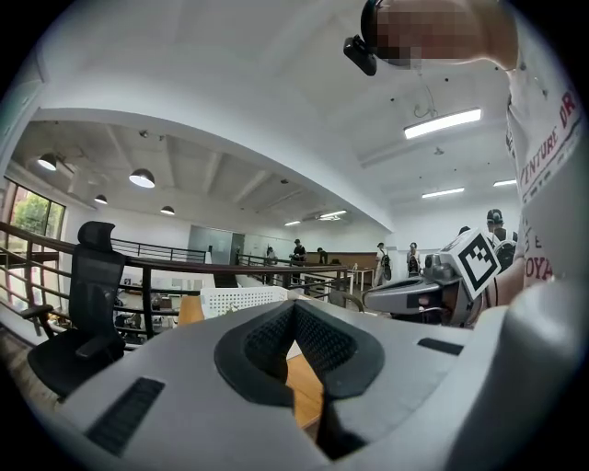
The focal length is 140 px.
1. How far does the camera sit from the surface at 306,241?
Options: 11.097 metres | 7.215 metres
7.215 metres
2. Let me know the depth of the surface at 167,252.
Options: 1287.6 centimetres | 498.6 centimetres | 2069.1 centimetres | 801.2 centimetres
498.6 centimetres
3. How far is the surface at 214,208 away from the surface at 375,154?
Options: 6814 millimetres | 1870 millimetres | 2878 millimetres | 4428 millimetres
6814 millimetres
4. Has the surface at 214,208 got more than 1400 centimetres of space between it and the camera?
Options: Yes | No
No
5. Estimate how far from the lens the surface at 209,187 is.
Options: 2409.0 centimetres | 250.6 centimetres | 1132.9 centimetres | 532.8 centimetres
532.8 centimetres
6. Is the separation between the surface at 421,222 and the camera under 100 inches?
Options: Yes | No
No
